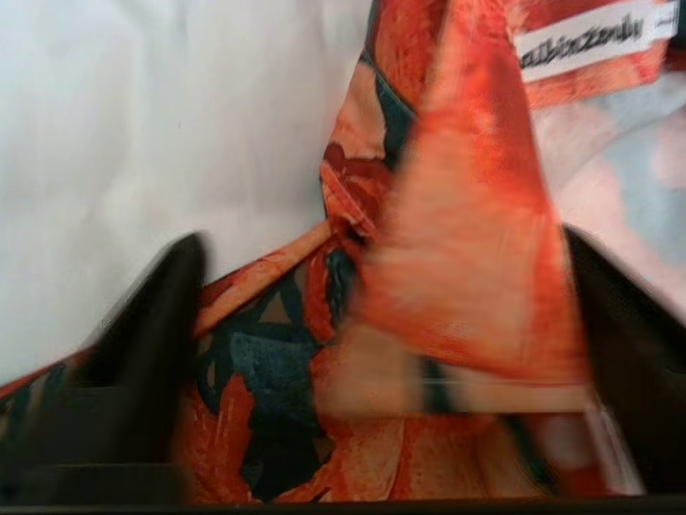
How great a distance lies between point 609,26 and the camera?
154mm

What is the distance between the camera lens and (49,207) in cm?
12.0

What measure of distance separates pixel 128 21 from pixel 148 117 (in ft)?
0.10

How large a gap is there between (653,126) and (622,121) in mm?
19

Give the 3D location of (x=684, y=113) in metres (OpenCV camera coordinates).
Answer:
(0.135, -0.057, 0.186)

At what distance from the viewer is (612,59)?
0.16 meters

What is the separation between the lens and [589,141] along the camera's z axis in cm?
16.7

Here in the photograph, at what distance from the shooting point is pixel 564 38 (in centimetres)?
15.5

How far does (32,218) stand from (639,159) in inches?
7.91

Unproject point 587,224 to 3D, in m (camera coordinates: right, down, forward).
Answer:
(0.086, -0.012, 0.165)

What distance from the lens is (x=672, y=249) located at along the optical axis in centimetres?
17.2

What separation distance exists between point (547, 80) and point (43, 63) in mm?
156

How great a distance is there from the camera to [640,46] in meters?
0.16

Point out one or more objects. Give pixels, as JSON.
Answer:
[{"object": "shirt", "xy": [460, 272]}]

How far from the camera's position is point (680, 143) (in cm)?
18.2
